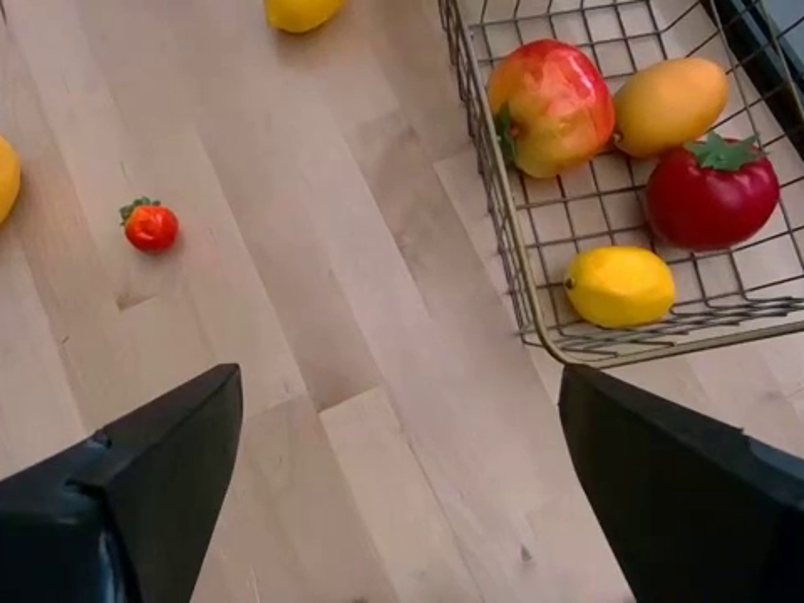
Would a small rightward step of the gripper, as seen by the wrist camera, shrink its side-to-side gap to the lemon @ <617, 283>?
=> Yes.
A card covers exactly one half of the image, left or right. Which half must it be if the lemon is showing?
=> Left.
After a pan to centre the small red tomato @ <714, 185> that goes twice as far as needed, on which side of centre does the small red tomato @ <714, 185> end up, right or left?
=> Left.
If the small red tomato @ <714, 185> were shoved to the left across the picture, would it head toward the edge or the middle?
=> The middle.
